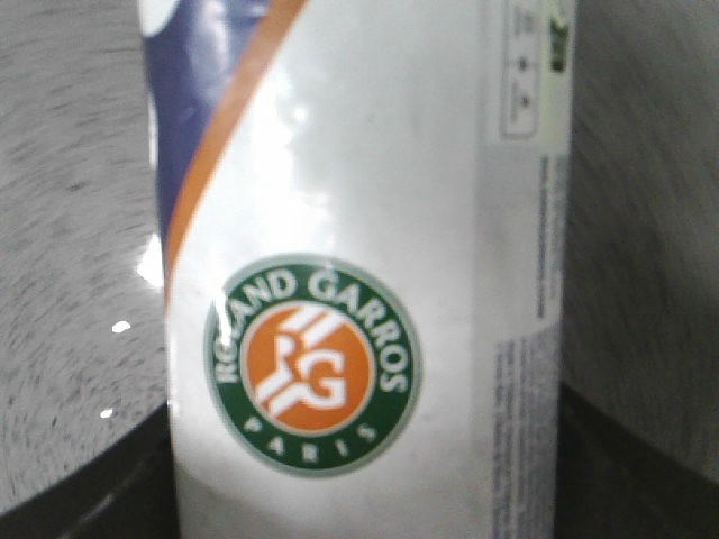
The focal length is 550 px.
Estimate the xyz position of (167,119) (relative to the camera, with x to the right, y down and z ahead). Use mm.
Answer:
(-25, -19, 75)

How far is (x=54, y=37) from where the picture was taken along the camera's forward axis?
21.0 cm

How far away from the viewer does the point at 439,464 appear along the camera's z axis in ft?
0.24

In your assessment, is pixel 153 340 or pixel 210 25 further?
pixel 153 340

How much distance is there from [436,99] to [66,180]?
0.18m

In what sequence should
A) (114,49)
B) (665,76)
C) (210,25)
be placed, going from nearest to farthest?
(210,25), (665,76), (114,49)

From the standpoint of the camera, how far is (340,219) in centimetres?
6.9

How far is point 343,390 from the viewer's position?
0.07 metres

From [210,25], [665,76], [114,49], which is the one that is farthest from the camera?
[114,49]

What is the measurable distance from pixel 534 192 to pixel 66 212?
188 mm

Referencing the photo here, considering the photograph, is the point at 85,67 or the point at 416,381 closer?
the point at 416,381

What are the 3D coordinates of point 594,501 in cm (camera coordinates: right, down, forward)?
(3.3, 3.4, 7.8)

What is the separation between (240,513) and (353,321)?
2.7 centimetres

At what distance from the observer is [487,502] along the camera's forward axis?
6.8 centimetres

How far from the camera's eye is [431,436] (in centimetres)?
7.4

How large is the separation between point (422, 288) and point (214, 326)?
0.03 meters

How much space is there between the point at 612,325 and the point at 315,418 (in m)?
0.15

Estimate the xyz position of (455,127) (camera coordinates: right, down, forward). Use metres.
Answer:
(0.012, -0.016, 0.069)

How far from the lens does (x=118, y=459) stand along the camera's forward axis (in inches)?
3.11

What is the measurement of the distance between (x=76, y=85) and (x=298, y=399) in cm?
18.8

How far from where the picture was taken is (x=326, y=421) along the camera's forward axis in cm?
7.2

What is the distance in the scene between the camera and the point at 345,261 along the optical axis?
0.07 meters

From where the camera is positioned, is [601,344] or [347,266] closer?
[347,266]
